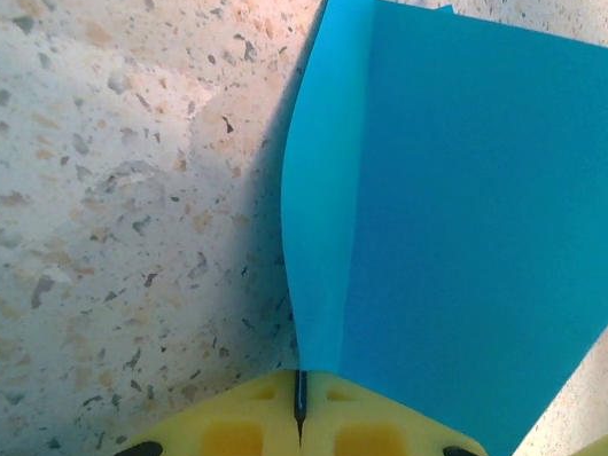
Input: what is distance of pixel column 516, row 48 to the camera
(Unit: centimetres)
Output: I'd estimate 9.0 centimetres.
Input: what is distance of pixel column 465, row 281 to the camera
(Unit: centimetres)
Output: I'd estimate 9.4 centimetres.
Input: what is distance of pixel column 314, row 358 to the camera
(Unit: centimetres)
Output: I'd estimate 10.3 centimetres.
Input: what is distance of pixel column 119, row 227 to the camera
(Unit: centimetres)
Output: I'd estimate 7.3 centimetres.
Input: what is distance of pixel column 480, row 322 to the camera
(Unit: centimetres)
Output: I'd estimate 9.3 centimetres.
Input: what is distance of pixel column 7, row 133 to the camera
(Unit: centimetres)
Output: I'd estimate 6.0 centimetres.
